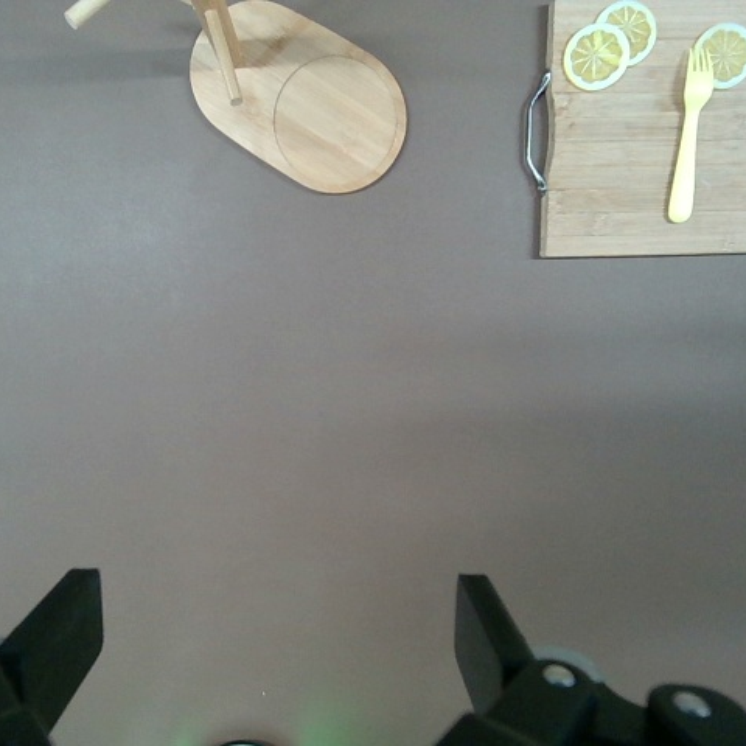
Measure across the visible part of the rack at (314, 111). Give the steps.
True size ≈ 21.9 cm
Edge pixels: (200, 35), (397, 158)
Size in the image = sqrt((397 - 200)^2 + (158 - 35)^2) = 232 px
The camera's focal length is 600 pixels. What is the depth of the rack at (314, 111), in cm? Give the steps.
Distance from the camera = focal length * true size / size in the image = 600 * 21.9 / 232 = 56.6 cm
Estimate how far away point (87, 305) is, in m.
0.616
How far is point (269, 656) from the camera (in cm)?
68.8
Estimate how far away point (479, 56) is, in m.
0.582
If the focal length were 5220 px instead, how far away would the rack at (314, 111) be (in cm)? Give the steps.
Distance from the camera = focal length * true size / size in the image = 5220 * 21.9 / 232 = 492.7 cm
